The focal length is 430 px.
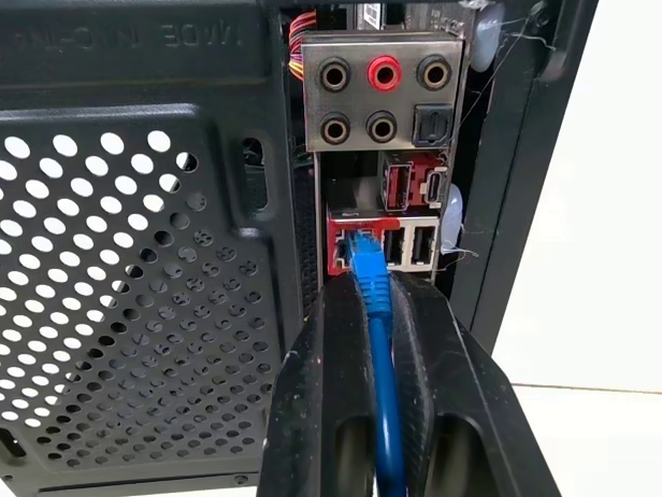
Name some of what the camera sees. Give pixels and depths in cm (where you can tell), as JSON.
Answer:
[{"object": "thin bright-blue ethernet cable", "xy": [378, 344]}, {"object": "round audio jacks", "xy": [385, 71], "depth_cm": 10.1}]

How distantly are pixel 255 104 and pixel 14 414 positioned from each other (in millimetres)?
141

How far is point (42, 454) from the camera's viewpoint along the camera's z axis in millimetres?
161

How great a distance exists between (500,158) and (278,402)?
0.084m

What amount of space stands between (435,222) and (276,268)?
0.161ft

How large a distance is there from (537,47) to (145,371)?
0.146 metres

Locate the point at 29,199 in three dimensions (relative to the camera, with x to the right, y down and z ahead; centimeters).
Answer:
(-7.6, -1.2, 10.5)

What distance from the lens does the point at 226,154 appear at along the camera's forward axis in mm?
105

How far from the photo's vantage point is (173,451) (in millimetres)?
166

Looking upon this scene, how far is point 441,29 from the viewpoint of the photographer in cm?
10.3

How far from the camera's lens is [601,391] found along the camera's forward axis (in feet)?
0.777

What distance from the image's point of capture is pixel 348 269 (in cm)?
13.3

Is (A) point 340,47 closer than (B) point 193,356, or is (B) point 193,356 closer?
(A) point 340,47

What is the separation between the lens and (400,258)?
0.135 meters

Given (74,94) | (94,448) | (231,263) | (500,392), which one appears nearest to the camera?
(500,392)

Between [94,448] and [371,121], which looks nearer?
[371,121]

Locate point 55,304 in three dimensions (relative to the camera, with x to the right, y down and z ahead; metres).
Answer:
(-0.082, 0.017, 0.124)

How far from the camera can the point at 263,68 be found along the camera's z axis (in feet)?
0.310
